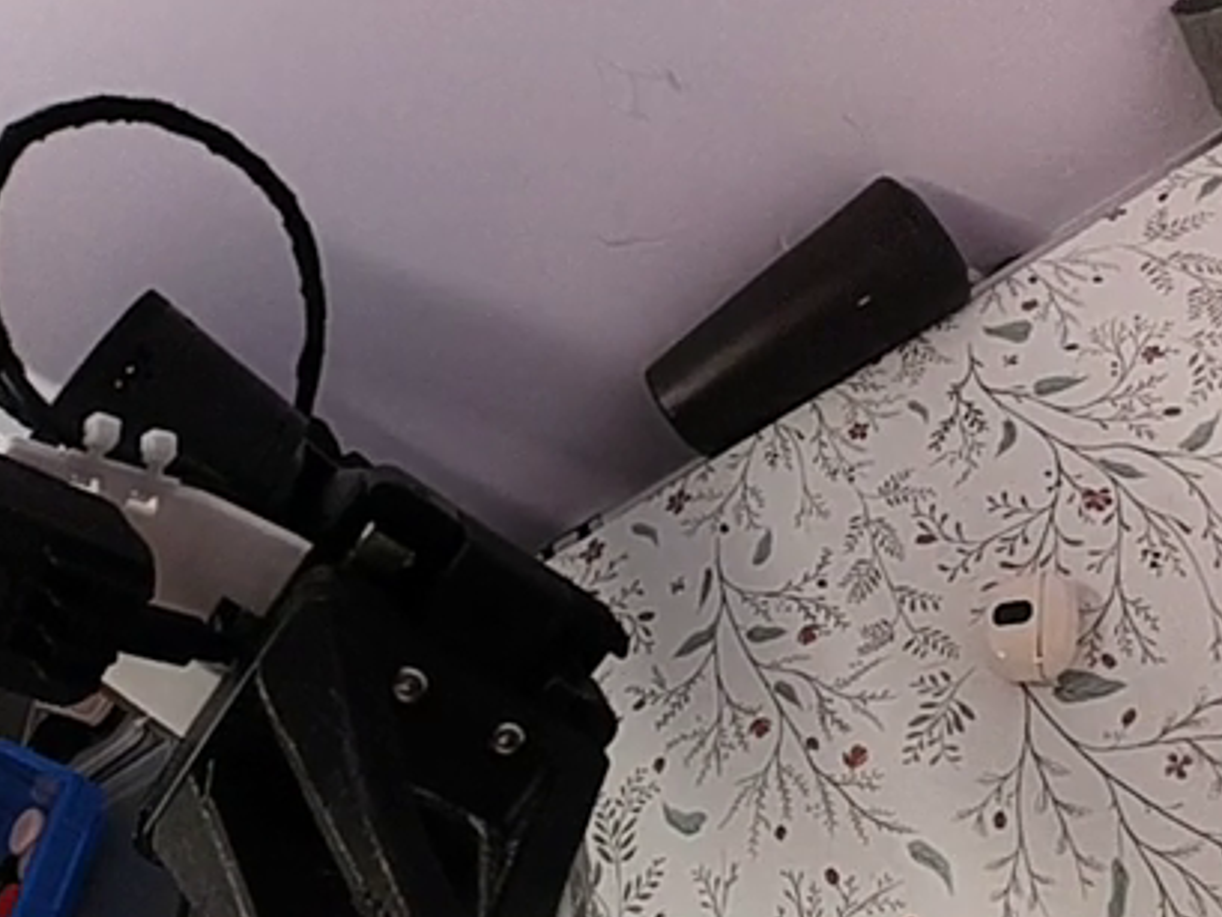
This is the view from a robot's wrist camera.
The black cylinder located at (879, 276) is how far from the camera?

About 58.3 cm.

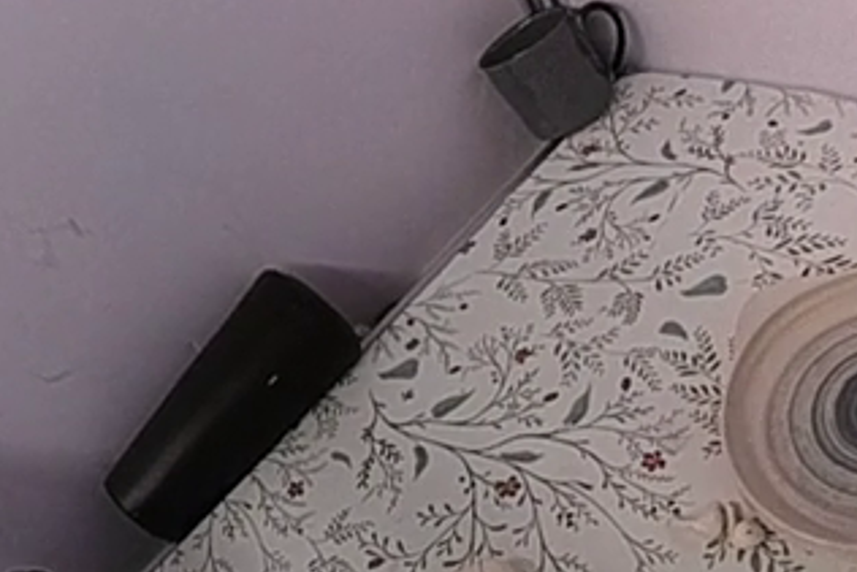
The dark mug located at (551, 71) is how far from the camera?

About 74.7 cm.

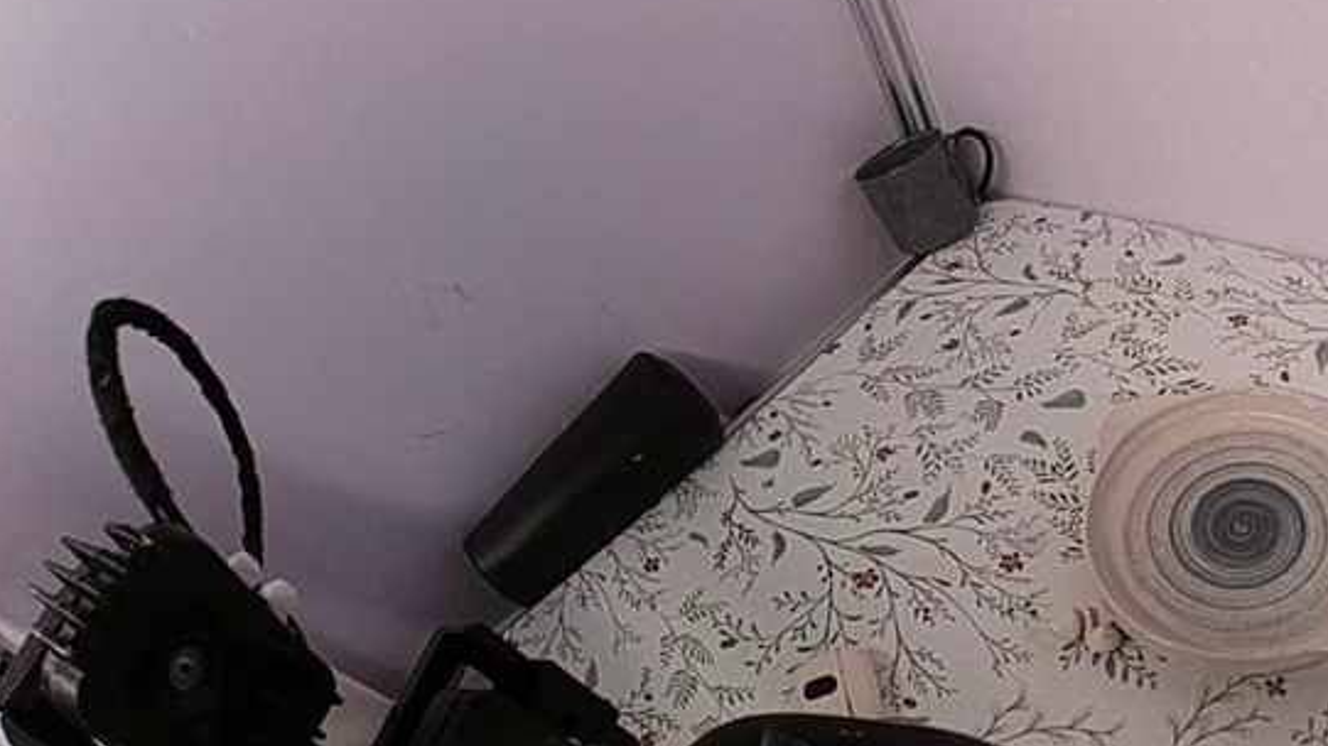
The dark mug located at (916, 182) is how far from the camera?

About 70.5 cm.

